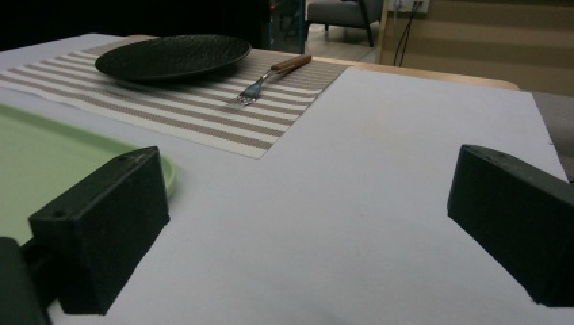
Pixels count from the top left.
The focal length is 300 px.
Between point [247, 31] and the plate at [172, 54], the one that lies farther from the camera is point [247, 31].
The scene depth at point [401, 46] is 1412 millimeters.
Seen from the camera, point [335, 289] lies at a depth of 145 millimeters.
Measured from the camera, point [555, 57] sits behind point [467, 283] by 1060 millimeters.
Of point [381, 83] and point [377, 26], the more distant from the viewpoint is point [377, 26].
From the plate at [172, 54] to point [467, 283] it is 461 millimeters.
